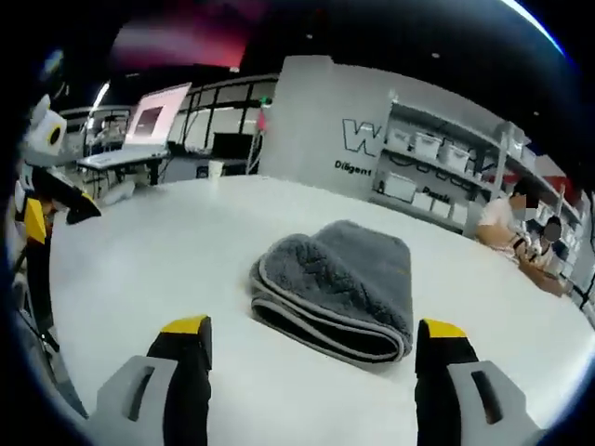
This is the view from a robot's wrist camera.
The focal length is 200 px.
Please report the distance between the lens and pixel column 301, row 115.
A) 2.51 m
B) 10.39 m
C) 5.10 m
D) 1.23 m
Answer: A
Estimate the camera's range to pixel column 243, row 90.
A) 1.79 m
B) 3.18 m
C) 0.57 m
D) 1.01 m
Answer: B
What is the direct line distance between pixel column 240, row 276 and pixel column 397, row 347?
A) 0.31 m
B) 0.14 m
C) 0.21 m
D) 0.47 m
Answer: C
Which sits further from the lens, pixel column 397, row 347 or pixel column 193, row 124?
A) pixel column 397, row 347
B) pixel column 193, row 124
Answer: B
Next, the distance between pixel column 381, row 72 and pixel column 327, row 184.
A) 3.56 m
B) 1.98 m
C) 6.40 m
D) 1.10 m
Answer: B
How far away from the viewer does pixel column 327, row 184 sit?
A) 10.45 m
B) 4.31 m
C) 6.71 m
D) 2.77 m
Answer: D
